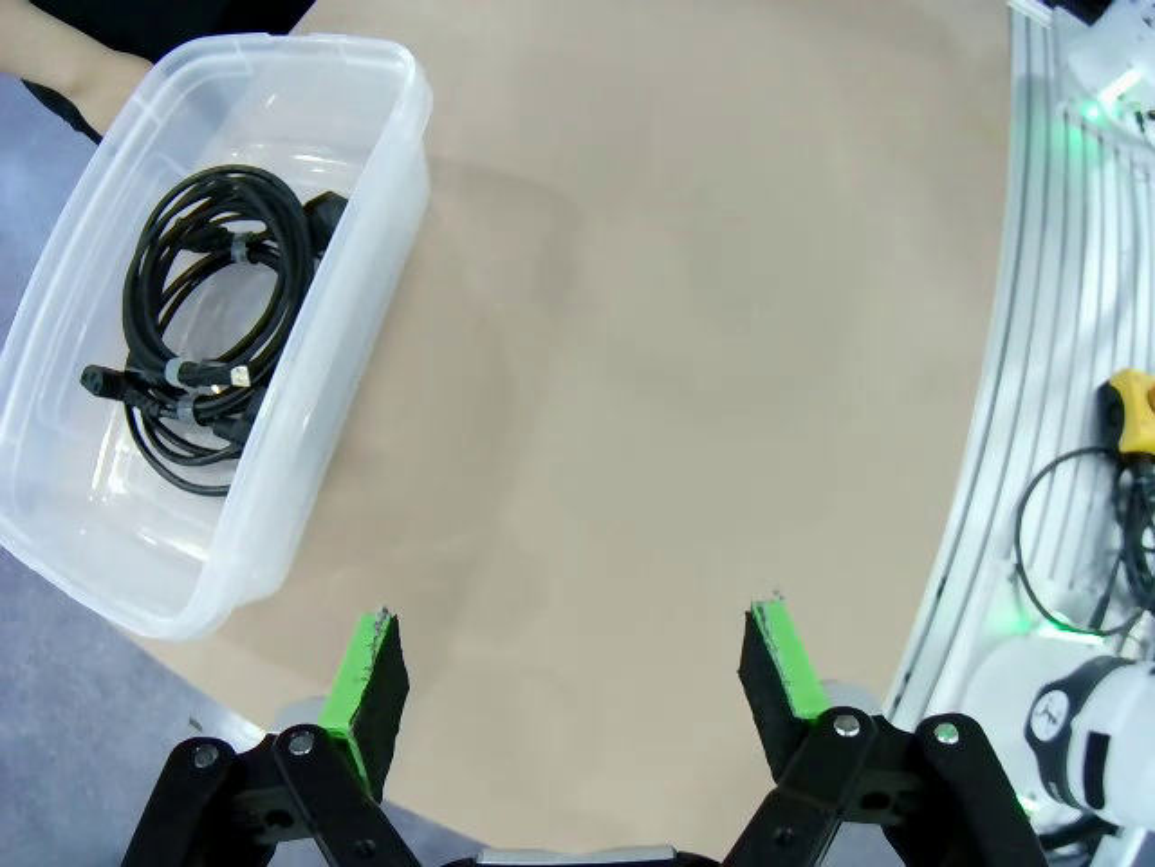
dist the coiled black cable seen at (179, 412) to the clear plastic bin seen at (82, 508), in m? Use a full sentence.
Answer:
From the coiled black cable seen at (179, 412) to the clear plastic bin seen at (82, 508) it is 0.112 m.
